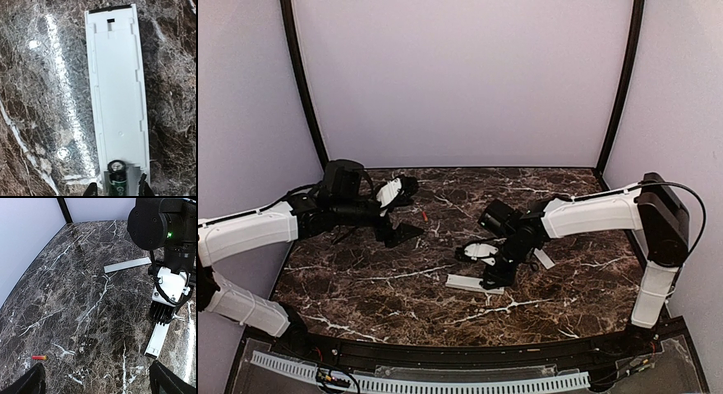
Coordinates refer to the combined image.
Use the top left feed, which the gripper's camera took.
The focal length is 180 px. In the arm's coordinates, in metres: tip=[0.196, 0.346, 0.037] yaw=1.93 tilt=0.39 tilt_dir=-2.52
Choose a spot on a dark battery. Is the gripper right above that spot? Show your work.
Dark battery: at (118, 188)
Going straight down, the gripper lands at: (118, 189)
Offset right in the picture ≈ 0.000 m
Offset up in the picture ≈ 0.002 m
Picture right, in the arm's axes = (cos(yaw), sin(yaw)) = (cos(1.93), sin(1.93)) = (-0.352, 0.936)
Picture up, in the arm's axes = (-sin(yaw), cos(yaw)) = (-0.936, -0.352)
Move = offset right * picture right + offset up * picture up = 0.000 * (-0.352, 0.936) + 0.002 * (-0.936, -0.352) = (-0.002, -0.001) m
New position = tip + move = (0.196, 0.346) + (-0.002, -0.001) = (0.194, 0.345) m
Length of the move = sqrt((-0.002)^2 + (-0.001)^2) = 0.002 m
Lined up (within 0.02 m)? 0.002 < 0.02, so yes
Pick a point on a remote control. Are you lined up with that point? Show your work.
Remote control: at (114, 79)
Going straight down, the gripper lands at: (118, 189)
Offset right in the picture ≈ -0.001 m
Offset up in the picture ≈ 0.062 m
Picture right, in the arm's axes = (cos(yaw), sin(yaw)) = (cos(1.93), sin(1.93)) = (-0.352, 0.936)
Picture up, in the arm's axes = (-sin(yaw), cos(yaw)) = (-0.936, -0.352)
Move = offset right * picture right + offset up * picture up = -0.001 * (-0.352, 0.936) + 0.062 * (-0.936, -0.352) = (-0.058, -0.023) m
New position = tip + move = (0.196, 0.346) + (-0.058, -0.023) = (0.138, 0.323) m
Length of the move = sqrt((-0.058)^2 + (-0.023)^2) = 0.062 m
Lined up (within 0.02 m)? 0.062 >= 0.02, so no
